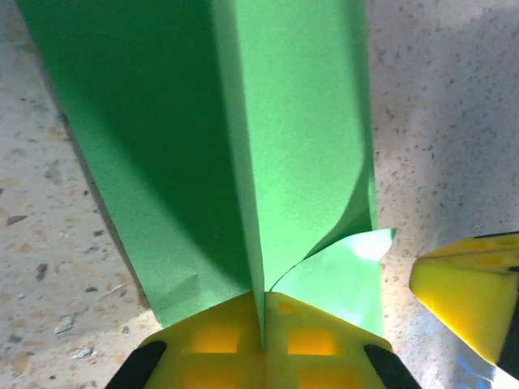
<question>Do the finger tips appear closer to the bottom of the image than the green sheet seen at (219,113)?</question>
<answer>yes</answer>
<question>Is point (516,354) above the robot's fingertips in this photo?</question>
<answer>no</answer>
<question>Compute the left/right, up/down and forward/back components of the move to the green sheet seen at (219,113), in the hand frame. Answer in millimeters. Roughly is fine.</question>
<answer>left: 13 millimetres, up: 52 millimetres and forward: 23 millimetres</answer>
